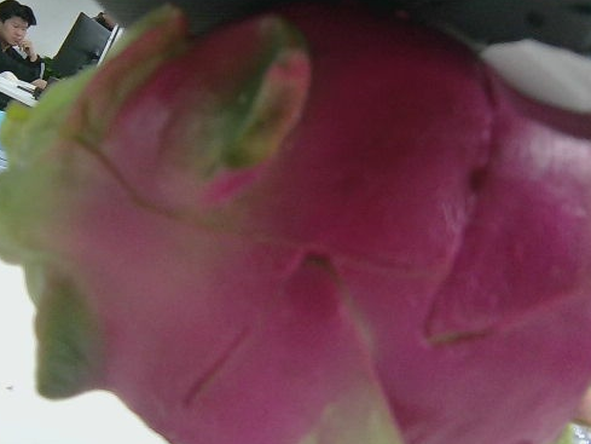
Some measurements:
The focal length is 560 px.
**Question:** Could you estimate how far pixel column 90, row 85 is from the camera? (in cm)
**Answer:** It's about 8.6 centimeters away.

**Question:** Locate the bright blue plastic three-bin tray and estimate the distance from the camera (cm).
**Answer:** I can't see the bright blue plastic three-bin tray here.

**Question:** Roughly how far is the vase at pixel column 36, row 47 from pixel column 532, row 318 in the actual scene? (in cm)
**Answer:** I'd need a view that shows the vase, and this one doesn't.

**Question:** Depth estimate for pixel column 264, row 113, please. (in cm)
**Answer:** Pixel column 264, row 113 sits about 7.9 centimeters away.

